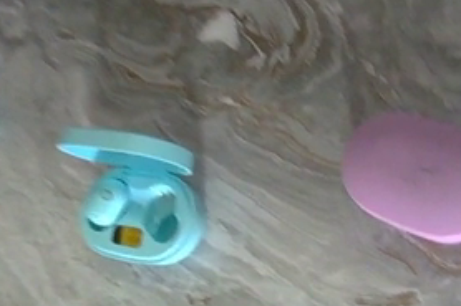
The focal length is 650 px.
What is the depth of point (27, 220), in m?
0.327
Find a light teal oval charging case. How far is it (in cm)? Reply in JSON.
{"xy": [140, 212], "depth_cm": 28.1}
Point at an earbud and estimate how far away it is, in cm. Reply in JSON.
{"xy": [106, 202], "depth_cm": 28.0}
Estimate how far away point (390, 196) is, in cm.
23.2
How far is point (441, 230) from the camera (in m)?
0.223
